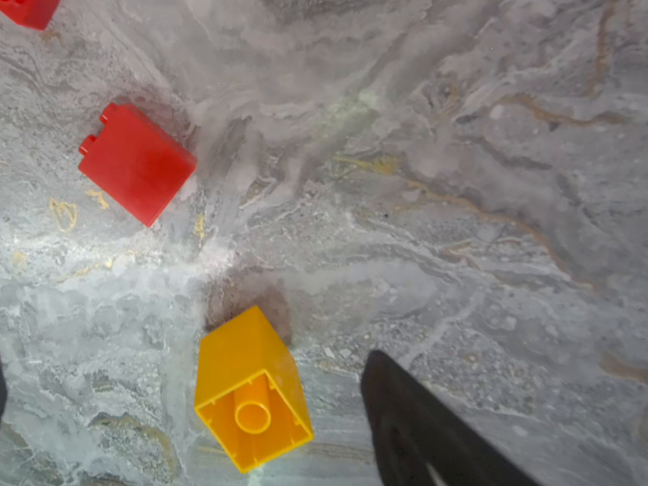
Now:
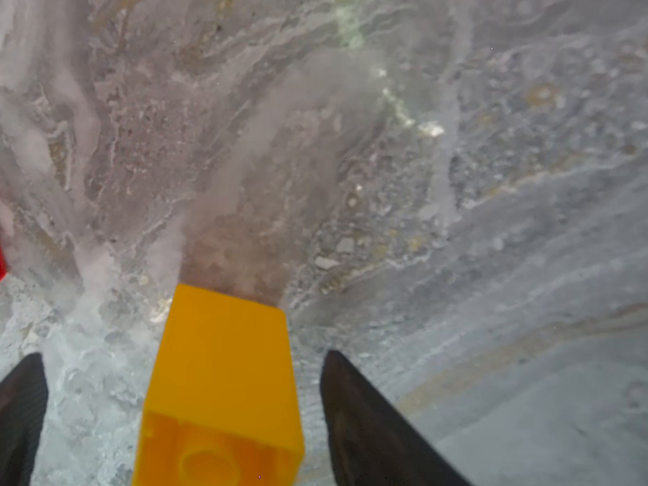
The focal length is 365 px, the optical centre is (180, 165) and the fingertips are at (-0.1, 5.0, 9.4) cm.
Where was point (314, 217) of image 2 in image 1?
[344, 329]
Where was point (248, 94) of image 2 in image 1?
[370, 252]
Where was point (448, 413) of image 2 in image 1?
[314, 465]
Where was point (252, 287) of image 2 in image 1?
[284, 335]
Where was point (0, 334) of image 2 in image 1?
[110, 239]
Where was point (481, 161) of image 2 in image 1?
[429, 364]
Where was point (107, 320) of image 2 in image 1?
[188, 288]
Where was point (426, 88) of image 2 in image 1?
[437, 317]
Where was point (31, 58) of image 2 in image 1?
[290, 137]
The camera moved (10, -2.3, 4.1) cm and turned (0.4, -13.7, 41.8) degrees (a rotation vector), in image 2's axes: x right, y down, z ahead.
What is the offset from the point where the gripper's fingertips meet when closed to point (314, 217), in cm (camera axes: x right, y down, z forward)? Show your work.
In image 1: (344, 329)
Lens distortion: small
With the camera's turn undone = (344, 329) rotated by (-0.4, 13.7, -41.8) degrees = (546, 148)
Shift in x = 546 − 314 = 232 px
Pixels from centre = 546 − 180 = 366 px
Depth = (focal length × move right − pixels from centre × move ahead) / shift = (365 × 10 − 366 × 4.1) / 232 = (3650 − 1500.6) / 232 = 2149.4 / 232 = 9.3 cm
Right of the camera = (x − centre x) × depth / focal length = (314 − 180) × 9.3 / 365 = 3.4 cm
Down from the camera = (y − centre y) × depth / focal length = (217 − 165) × 9.3 / 365 = 1.3 cm
From the fingertips = (right, down, depth) − fingertips = (3.4, 1.3, 9.3) − (-0.1, 5.0, 9.4) = (3.5, -3.7, -0.1) cm
Between the fingers? no
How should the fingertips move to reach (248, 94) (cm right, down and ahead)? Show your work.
In image 1: (370, 252)
Lens distortion: small
With the camera's turn undone = (370, 252) rotated by (-0.4, 13.7, -41.8) degrees = (506, 60)
Shift in x = 506 − 248 = 258 px
Pixels from centre = 506 − 180 = 326 px
Depth = (focal length × move right − pixels from centre × move ahead) / shift = (365 × 10 − 326 × 4.1) / 258 = (3650 − 1336.6) / 258 = 2313.4 / 258 = 9.0 cm
Right of the camera = (x − centre x) × depth / focal length = (248 − 180) × 9.0 / 365 = 1.7 cm
Down from the camera = (y − centre y) × depth / focal length = (94 − 165) × 9.0 / 365 = -1.8 cm
From the fingertips = (right, down, depth) − fingertips = (1.7, -1.8, 9.0) − (-0.1, 5.0, 9.4) = (1.8, -6.8, -0.4) cm
Between the fingers? no
